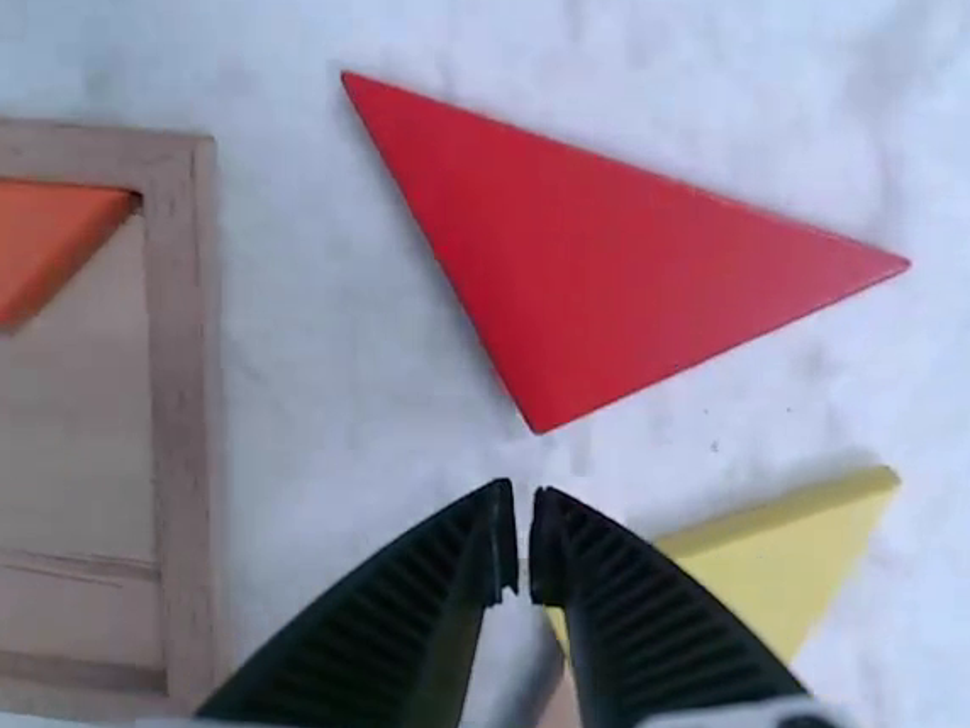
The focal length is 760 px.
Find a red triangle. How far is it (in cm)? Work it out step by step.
Pixel: (611, 262)
Edge pixels: (537, 433), (627, 163)
Size in pixels = sqrt((627 - 537)^2 + (433 - 163)^2) = 285 px
Real size ≈ 4.7 cm
Distance from the camera = focal length * real size / size in pixels = 760 * 4.7 / 285 = 12.5 cm
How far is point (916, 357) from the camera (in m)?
0.13
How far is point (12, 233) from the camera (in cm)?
12.7
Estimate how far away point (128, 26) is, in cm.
12.5
